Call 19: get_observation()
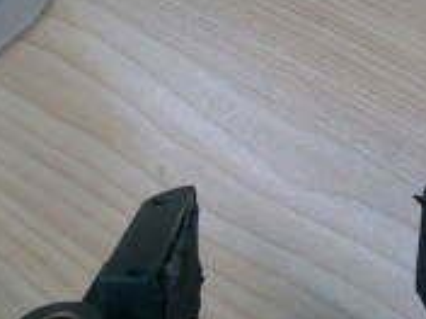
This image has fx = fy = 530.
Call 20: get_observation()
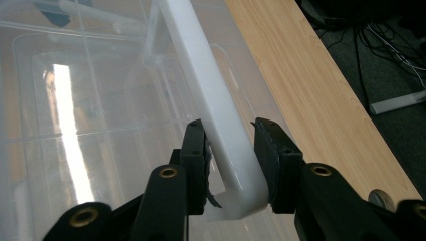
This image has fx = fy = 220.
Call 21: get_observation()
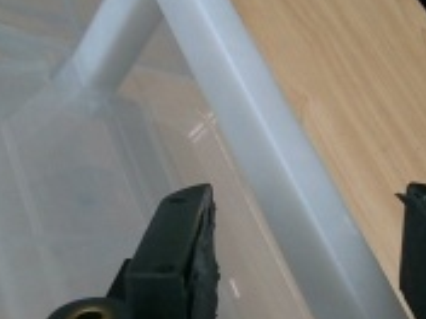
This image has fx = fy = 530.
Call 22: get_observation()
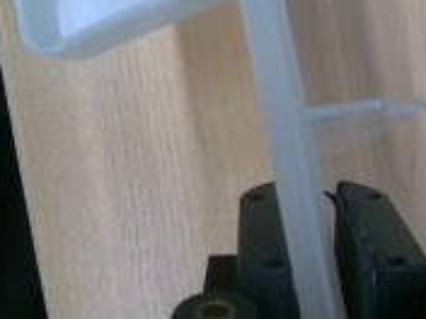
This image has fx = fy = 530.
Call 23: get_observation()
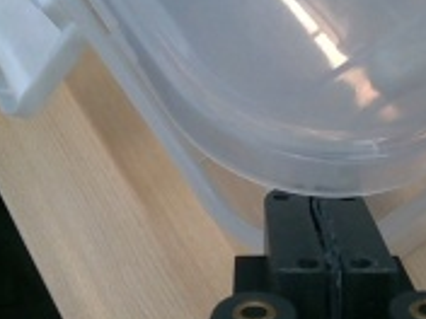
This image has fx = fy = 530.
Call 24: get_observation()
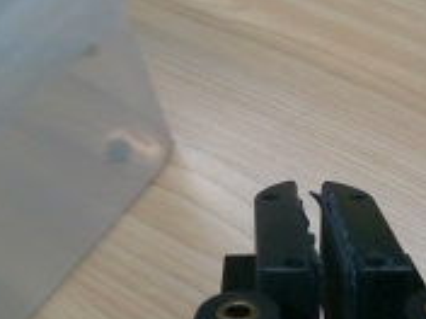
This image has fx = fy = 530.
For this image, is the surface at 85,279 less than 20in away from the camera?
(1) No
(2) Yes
(2) Yes
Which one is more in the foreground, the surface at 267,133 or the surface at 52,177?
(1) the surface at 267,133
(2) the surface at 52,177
(2) the surface at 52,177
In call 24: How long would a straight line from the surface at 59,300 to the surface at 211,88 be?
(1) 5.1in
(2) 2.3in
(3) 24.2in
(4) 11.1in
(1) 5.1in
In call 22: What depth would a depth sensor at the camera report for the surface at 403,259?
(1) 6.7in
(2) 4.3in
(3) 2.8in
(3) 2.8in
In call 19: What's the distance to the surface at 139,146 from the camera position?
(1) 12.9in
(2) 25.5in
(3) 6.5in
(3) 6.5in
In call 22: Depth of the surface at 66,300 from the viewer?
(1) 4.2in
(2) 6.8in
(2) 6.8in
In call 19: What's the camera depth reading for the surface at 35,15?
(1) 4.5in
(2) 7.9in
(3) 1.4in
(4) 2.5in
(2) 7.9in
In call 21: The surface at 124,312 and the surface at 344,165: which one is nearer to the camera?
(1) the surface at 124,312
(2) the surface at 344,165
(1) the surface at 124,312
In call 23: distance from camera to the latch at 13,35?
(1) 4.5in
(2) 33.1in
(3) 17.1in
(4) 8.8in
(4) 8.8in
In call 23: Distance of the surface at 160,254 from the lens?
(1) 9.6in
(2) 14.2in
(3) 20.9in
(1) 9.6in
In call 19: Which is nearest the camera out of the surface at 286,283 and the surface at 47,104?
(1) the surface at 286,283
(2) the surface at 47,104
(1) the surface at 286,283
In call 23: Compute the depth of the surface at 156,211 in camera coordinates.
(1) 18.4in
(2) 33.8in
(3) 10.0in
(3) 10.0in
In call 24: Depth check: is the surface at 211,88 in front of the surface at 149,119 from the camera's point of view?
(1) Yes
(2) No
(2) No
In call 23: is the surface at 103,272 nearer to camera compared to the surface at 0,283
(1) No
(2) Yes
(2) Yes
